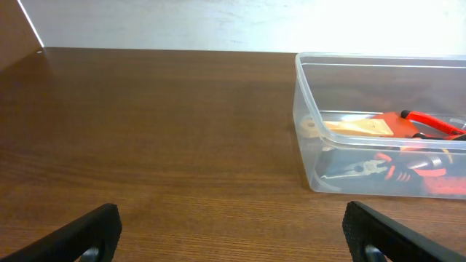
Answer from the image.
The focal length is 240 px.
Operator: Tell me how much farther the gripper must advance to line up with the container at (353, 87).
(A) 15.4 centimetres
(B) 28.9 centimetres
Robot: B
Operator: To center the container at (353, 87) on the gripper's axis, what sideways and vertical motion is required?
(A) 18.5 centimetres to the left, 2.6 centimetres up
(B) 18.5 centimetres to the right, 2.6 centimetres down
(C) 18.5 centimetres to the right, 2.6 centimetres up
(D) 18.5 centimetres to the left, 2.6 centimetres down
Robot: B
